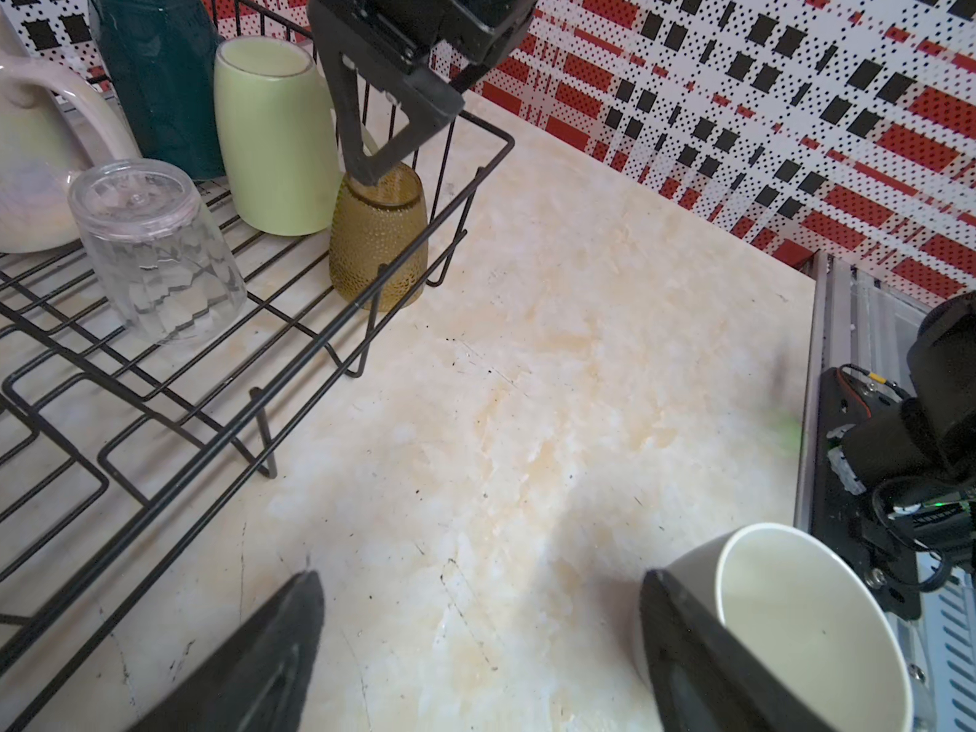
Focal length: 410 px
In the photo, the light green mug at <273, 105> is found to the left of the gripper.
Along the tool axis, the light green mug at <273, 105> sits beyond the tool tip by 24.5 centimetres.
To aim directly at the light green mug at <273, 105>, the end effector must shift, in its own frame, up.
